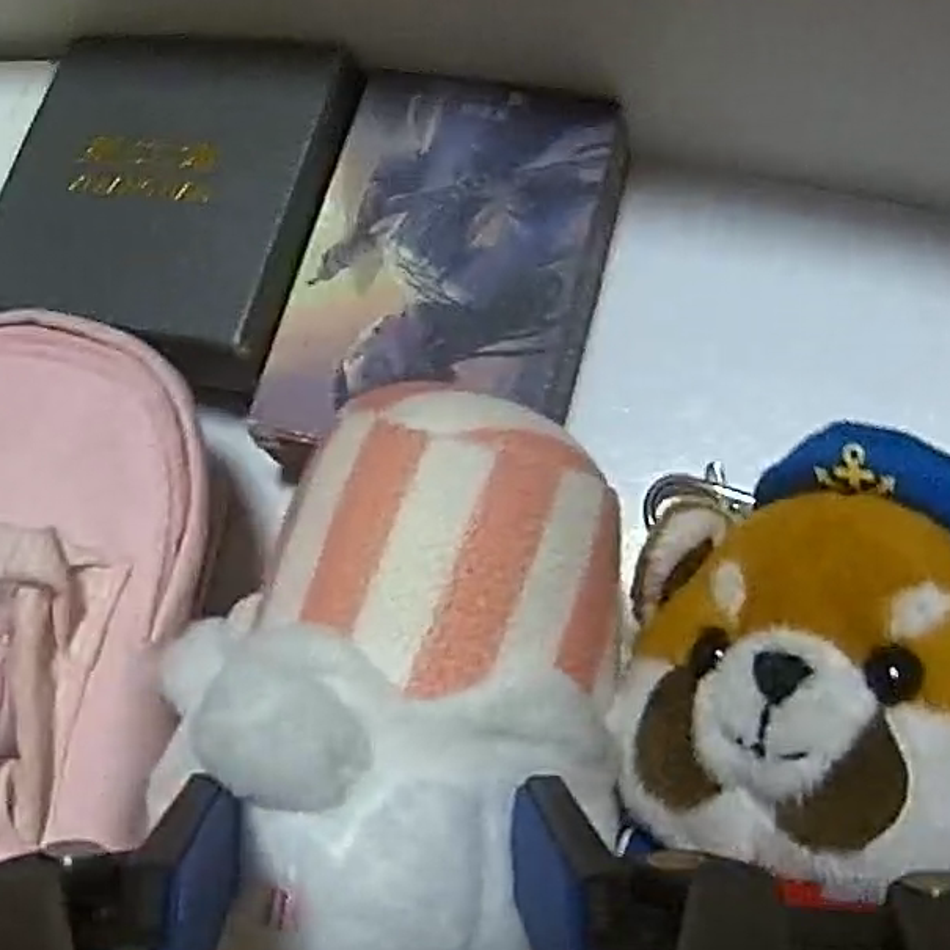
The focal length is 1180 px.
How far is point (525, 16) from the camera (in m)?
0.211
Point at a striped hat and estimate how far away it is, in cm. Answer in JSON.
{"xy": [446, 536], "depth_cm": 16.2}
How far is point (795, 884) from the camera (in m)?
0.153
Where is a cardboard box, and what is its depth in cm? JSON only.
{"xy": [944, 74], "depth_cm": 18.4}
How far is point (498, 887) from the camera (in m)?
0.128
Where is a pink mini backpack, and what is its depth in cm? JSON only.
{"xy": [27, 471], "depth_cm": 20.4}
